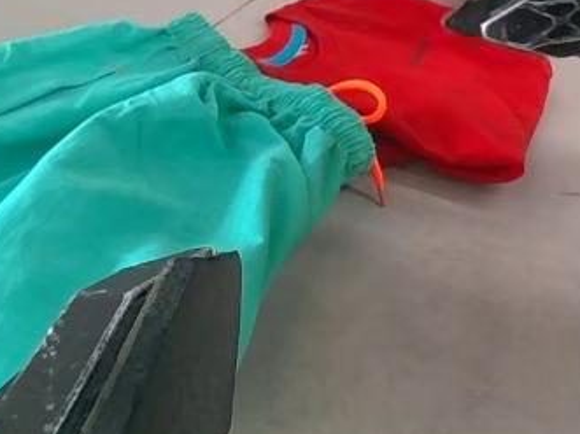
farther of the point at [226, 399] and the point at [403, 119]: the point at [403, 119]
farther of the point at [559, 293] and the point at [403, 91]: the point at [403, 91]
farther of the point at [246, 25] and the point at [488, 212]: the point at [246, 25]
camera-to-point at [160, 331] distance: 72 mm
